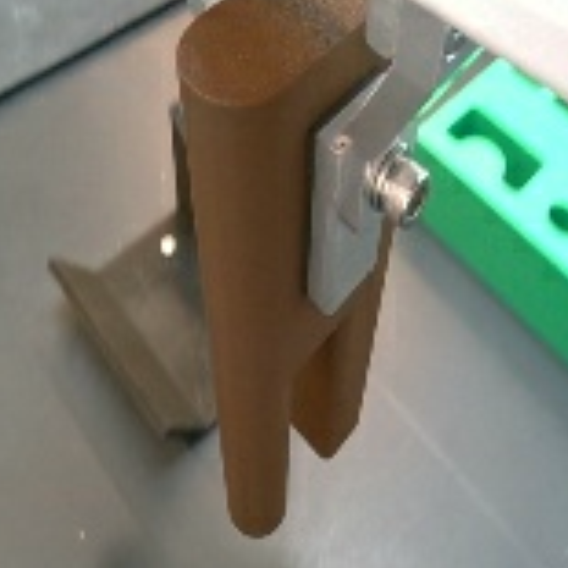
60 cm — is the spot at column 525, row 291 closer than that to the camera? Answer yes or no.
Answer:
Yes
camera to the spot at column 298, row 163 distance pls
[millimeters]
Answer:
118 mm
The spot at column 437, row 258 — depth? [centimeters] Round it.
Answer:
42 cm
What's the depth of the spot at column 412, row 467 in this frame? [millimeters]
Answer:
343 mm
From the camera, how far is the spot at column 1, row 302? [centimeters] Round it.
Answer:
38 cm
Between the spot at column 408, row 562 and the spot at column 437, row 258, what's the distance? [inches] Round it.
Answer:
7 in
